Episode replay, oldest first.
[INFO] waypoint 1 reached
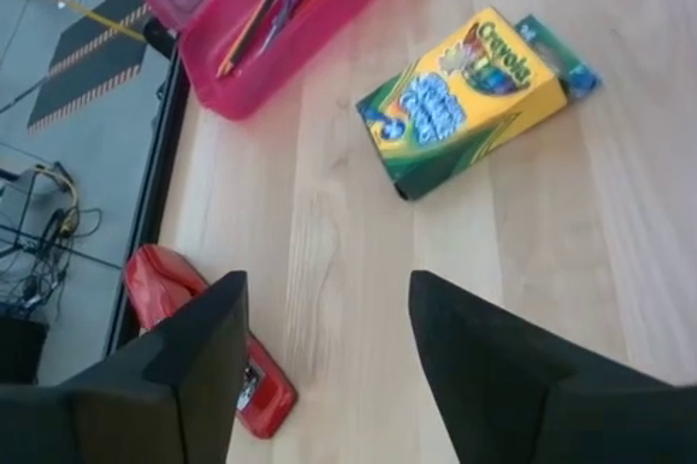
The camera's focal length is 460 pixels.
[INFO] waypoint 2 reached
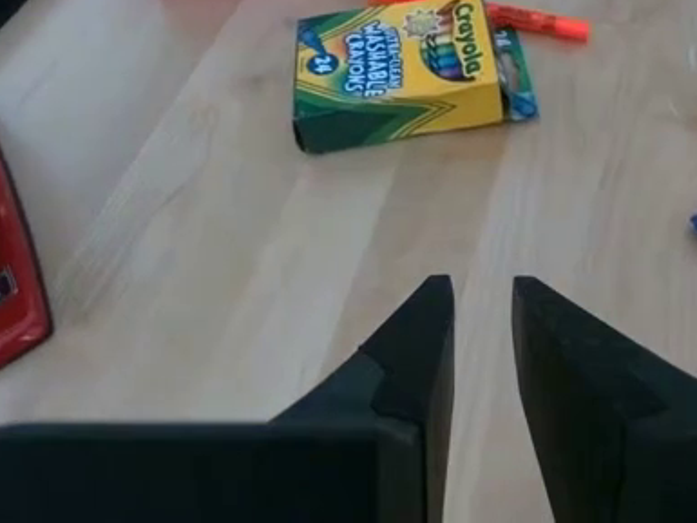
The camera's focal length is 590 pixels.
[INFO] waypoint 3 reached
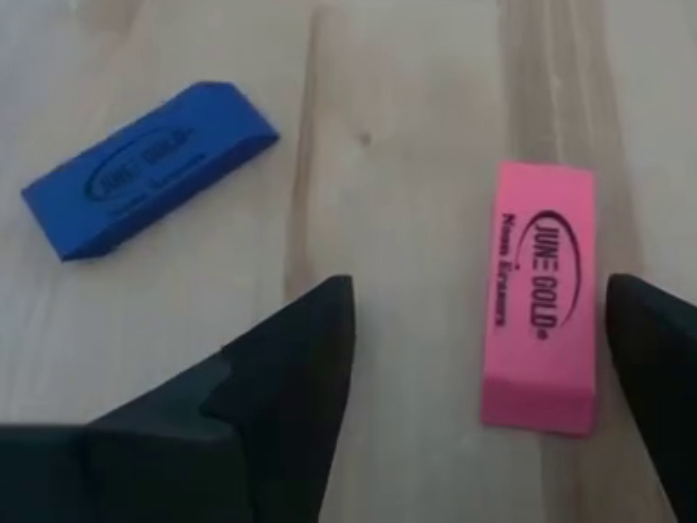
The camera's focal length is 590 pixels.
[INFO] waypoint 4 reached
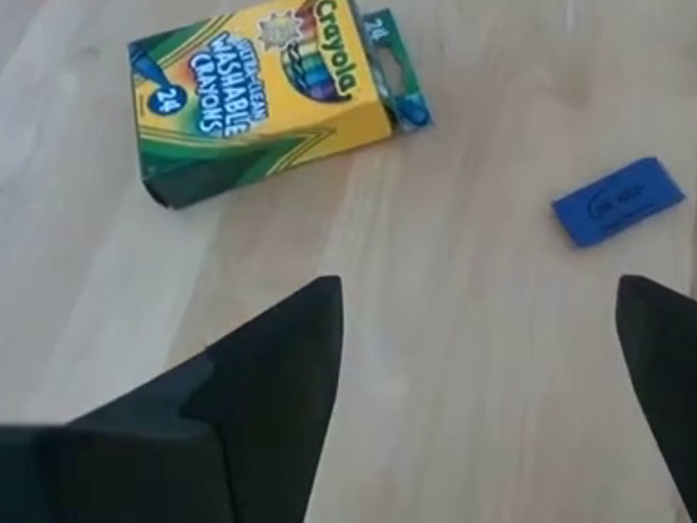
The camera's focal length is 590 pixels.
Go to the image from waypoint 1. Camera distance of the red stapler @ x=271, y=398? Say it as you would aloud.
twenty-seven centimetres
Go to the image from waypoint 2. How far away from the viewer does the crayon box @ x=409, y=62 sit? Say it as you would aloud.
twenty-eight centimetres
